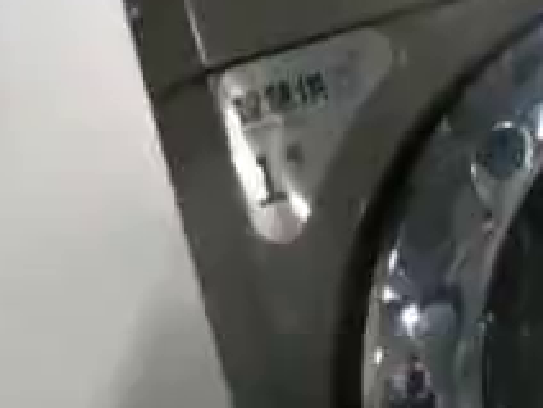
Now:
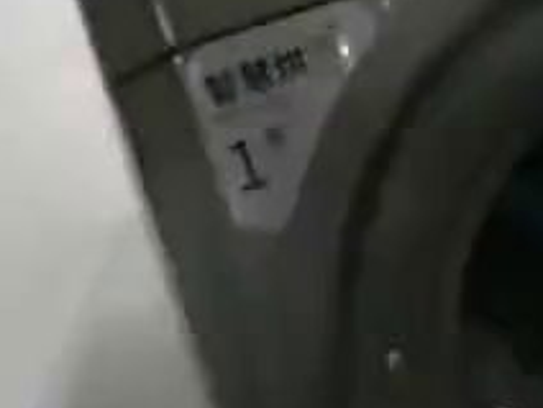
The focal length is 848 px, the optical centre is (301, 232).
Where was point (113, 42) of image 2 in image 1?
[153, 63]
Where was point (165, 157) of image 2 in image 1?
[194, 170]
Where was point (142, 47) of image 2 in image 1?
[178, 68]
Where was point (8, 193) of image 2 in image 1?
[83, 188]
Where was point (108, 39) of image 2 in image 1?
[150, 60]
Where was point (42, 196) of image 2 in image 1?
[114, 192]
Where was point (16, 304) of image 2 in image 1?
[85, 292]
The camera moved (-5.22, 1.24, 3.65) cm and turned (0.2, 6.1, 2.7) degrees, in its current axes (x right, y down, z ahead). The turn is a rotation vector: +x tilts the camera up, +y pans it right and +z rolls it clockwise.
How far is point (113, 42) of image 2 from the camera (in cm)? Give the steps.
Same point in image 1: (153, 63)
Lens distortion: small
Without the rotation = (153, 63) rotated by (-0.2, -6.1, -2.7) degrees = (50, 71)
Parallax in x = 50 - 113 = -63 px
Pixels from centre = 50 - 301 = -251 px
Depth = (focal length * move right - pixels from centre * move ahead) / parallax = (848 * (-5.22) - (-251) * 3.65) / (-63) = (-4426.56 - (-916.15)) / (-63) = -3510.41 / (-63) = 55.7 cm
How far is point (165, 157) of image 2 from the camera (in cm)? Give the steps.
Same point in image 1: (194, 170)
Lens distortion: small
Without the rotation = (194, 170) rotated by (-0.2, -6.1, -2.7) degrees = (98, 179)
Parallax in x = 98 - 165 = -67 px
Pixels from centre = 98 - 301 = -203 px
Depth = (focal length * move right - pixels from centre * move ahead) / parallax = (848 * (-5.22) - (-203) * 3.65) / (-67) = (-4426.56 - (-740.95)) / (-67) = -3685.61 / (-67) = 55.0 cm
